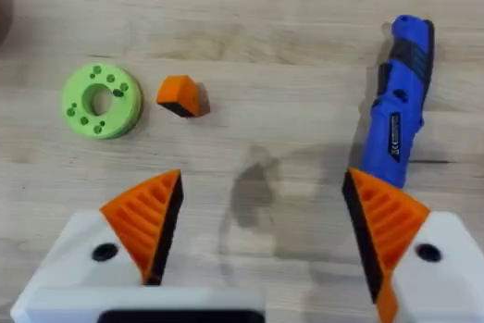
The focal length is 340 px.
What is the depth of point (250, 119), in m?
0.398
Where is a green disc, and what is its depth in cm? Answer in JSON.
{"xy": [99, 77], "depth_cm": 39.0}
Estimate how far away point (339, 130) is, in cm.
39.1
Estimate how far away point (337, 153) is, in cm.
39.1
